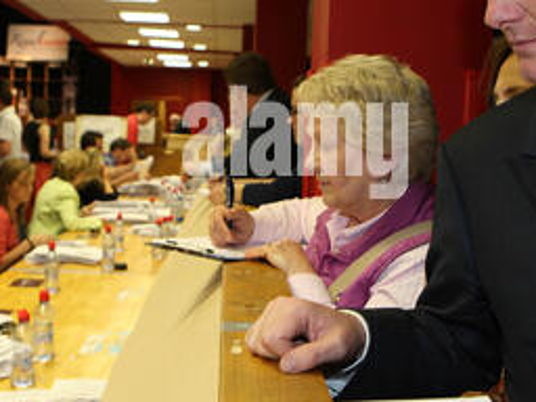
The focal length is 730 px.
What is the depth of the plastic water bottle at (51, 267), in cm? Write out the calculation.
Edge pixels: (51, 239), (51, 294)
Actual span: about 23.4 cm
Span in the image = 294 - 239 = 55 px
Depth = focal length * actual span / span in the image = 730 * 23.4 / 55 = 310.6 cm
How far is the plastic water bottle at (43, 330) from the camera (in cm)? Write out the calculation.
Edge pixels: (42, 289), (45, 363)
Actual span: about 23.2 cm
Span in the image = sqrt((45 - 42)^2 + (363 - 289)^2) = 74 px
Depth = focal length * actual span / span in the image = 730 * 23.2 / 74 = 228.9 cm
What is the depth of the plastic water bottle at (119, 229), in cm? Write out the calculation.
Edge pixels: (118, 210), (118, 253)
Actual span: about 23.0 cm
Span in the image = 253 - 210 = 43 px
Depth = focal length * actual span / span in the image = 730 * 23.0 / 43 = 390.5 cm
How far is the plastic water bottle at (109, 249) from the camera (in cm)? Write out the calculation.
Edge pixels: (109, 222), (109, 271)
Actual span: about 23.4 cm
Span in the image = 271 - 222 = 49 px
Depth = focal length * actual span / span in the image = 730 * 23.4 / 49 = 348.6 cm
